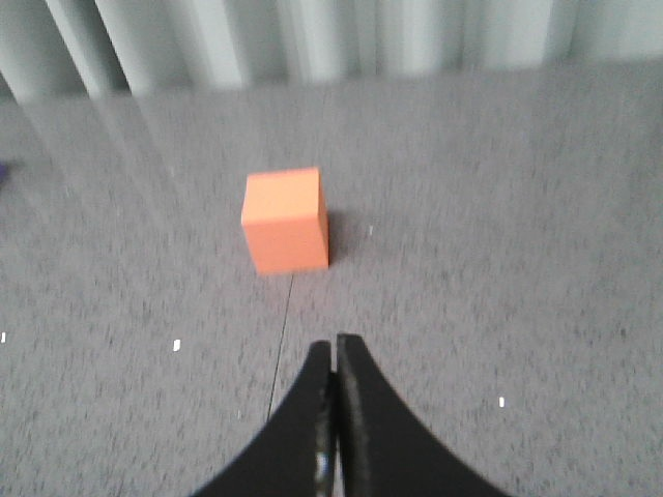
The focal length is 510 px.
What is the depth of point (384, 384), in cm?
9.1
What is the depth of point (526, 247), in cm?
41.7
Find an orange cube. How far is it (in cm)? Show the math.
Position in the image: (284, 212)
Opposite edges: (279, 171), (290, 271)
Apparent size = √((290 - 279)² + (271 - 171)²) = 101 px
True size ≈ 8.5 cm
Distance from the camera = focal length × true size / apparent size = 510 × 8.5 / 101 = 42.9 cm
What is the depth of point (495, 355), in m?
0.350
